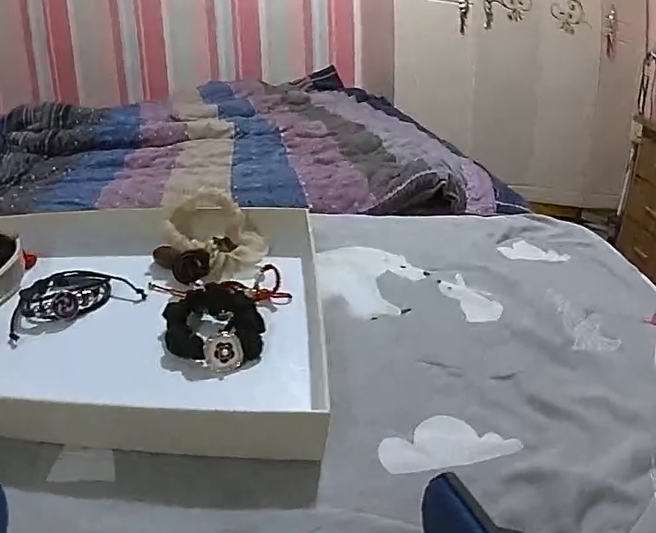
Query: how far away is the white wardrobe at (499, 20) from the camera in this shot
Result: 2.221 m
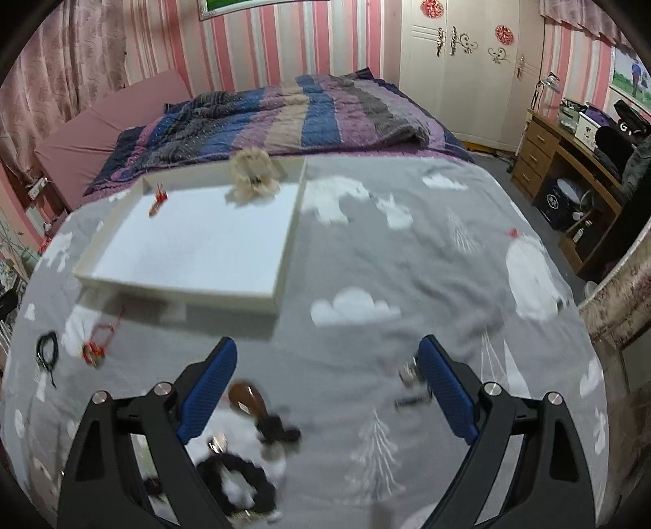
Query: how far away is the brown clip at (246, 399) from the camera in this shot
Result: 0.175 m
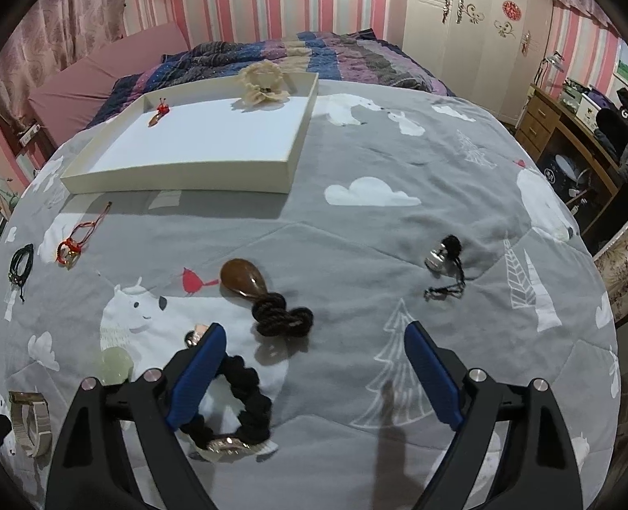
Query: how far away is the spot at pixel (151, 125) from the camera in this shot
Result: 0.296 m
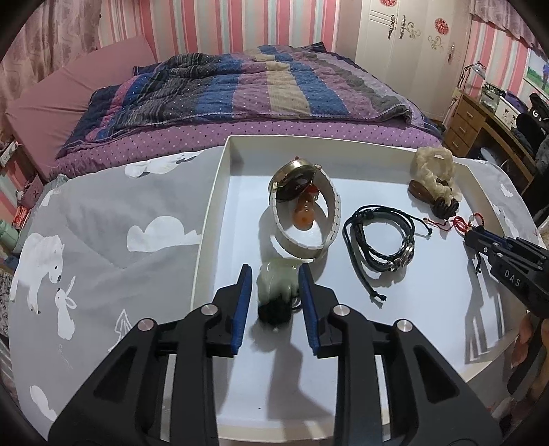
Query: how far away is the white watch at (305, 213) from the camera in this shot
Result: 0.178 m
